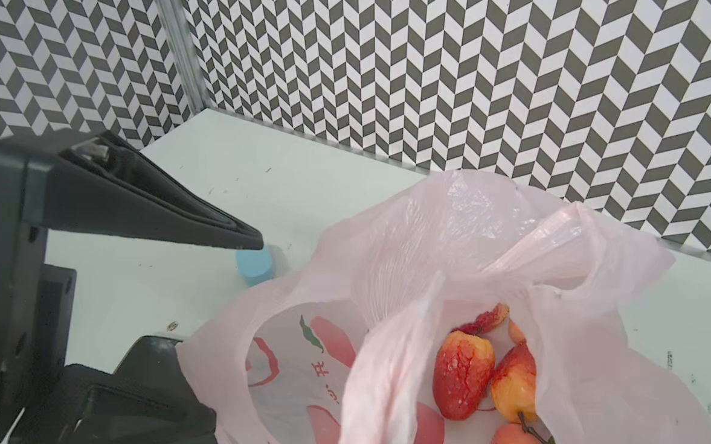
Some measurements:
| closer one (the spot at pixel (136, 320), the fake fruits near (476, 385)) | the fake fruits near (476, 385) |
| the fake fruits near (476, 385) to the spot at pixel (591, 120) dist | 31.6 centimeters |
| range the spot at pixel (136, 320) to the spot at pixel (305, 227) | 23.2 centimeters |
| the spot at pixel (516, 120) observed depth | 52.1 centimeters |
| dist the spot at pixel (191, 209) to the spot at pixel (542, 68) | 44.4 centimeters |
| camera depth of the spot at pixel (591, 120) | 48.1 centimeters |
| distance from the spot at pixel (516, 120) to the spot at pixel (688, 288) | 24.9 centimeters |
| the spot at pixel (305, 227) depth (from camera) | 54.9 centimeters |
